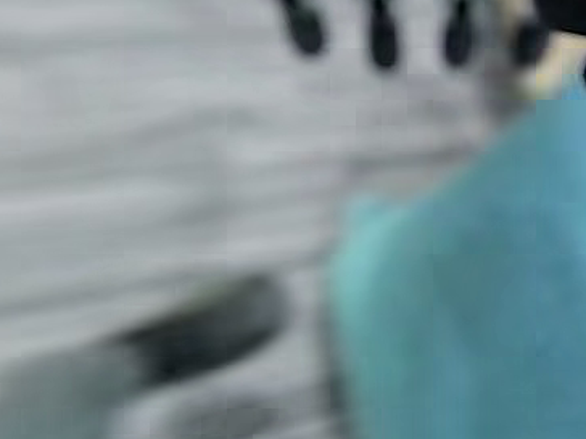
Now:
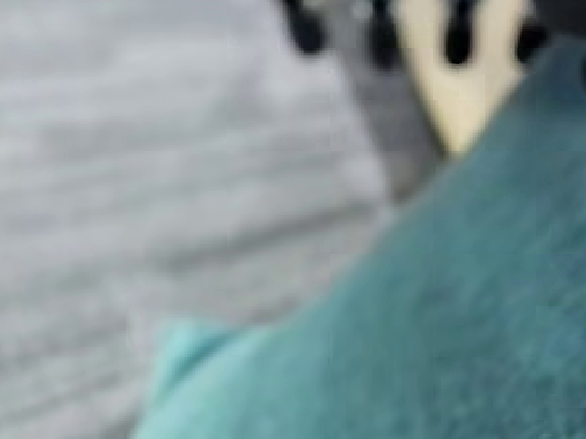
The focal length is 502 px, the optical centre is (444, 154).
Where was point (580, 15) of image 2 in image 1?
on the gripper
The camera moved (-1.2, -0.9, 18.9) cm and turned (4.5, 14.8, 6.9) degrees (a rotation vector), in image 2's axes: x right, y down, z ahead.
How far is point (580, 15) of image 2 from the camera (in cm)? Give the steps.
Match in image 1: it moves with the camera, so can't triangulate
Depth ≈ 7.0 cm
